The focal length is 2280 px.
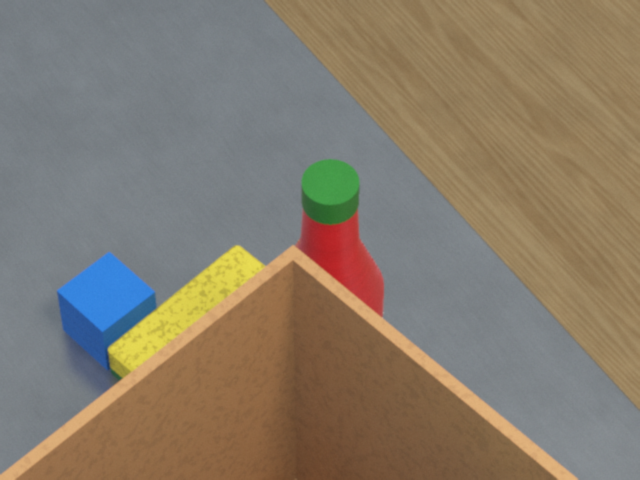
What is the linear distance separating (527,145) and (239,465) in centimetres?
146.9

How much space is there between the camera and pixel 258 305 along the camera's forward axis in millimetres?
1165

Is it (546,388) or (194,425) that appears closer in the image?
(194,425)

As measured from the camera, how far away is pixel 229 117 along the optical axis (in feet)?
4.935

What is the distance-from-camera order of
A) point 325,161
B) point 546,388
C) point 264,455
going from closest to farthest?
point 325,161
point 264,455
point 546,388

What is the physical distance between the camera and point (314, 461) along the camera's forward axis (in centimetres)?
130.0

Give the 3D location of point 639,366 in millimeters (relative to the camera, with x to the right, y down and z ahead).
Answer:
(350, 139, 2502)

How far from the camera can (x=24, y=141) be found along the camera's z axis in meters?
1.492

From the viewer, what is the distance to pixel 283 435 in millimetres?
1287

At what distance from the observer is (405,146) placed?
2687 mm

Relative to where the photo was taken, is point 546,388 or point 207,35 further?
point 207,35

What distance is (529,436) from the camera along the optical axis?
4.455 ft

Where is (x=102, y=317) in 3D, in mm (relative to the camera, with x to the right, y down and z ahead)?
(-129, 46, 1358)

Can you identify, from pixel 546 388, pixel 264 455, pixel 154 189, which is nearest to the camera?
pixel 264 455

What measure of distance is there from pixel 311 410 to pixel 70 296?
0.622 feet

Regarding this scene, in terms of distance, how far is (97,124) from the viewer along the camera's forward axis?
1501mm

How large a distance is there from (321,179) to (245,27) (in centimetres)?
39.2

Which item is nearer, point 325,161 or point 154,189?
point 325,161

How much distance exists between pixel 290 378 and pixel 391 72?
1.536 metres

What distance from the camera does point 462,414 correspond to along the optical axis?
3.681 feet

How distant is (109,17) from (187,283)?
9.84 inches

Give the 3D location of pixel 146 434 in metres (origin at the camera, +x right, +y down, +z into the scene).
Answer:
(-0.088, 0.099, 1.159)

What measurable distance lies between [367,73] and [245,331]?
5.263 feet
